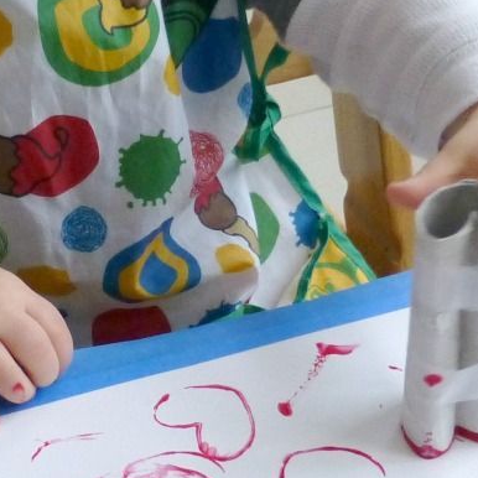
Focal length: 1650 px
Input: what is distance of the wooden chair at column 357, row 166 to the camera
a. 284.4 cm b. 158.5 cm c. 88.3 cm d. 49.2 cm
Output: c
